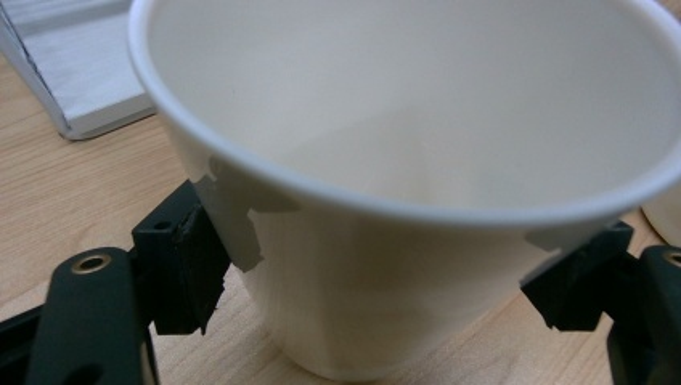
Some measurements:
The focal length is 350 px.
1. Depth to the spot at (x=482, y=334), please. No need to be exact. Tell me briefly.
That's 128 millimeters.
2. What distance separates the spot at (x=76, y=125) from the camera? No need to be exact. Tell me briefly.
The spot at (x=76, y=125) sits about 155 millimeters away.
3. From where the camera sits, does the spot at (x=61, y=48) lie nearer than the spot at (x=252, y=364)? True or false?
false
